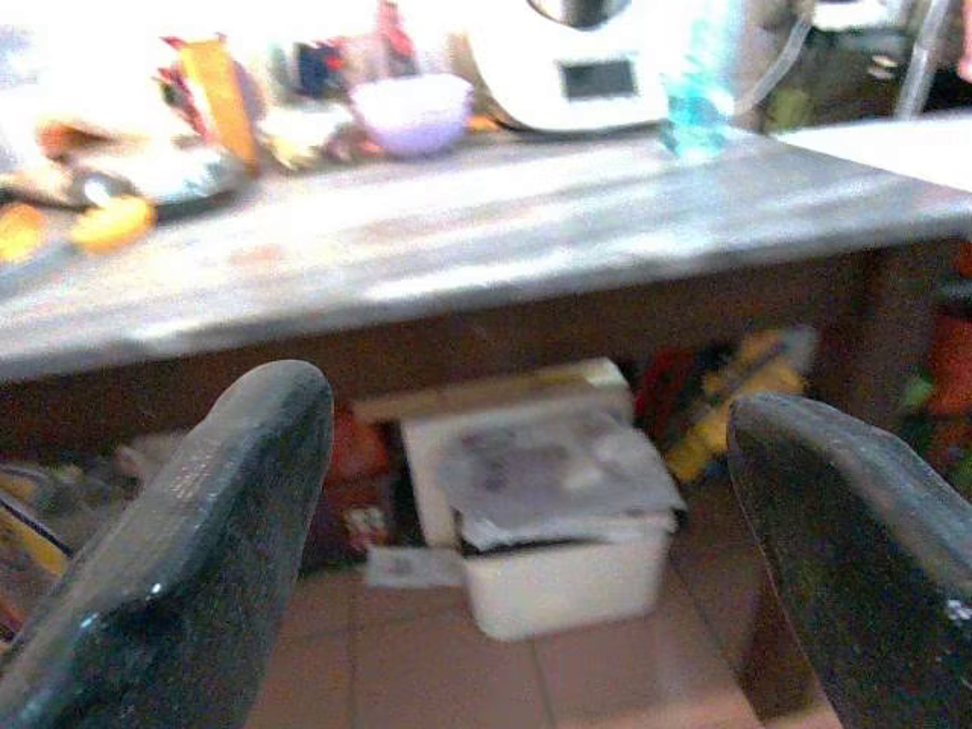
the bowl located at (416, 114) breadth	13.0 cm
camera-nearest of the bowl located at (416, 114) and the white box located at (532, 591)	the bowl
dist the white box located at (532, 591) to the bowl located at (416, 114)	65.8 cm
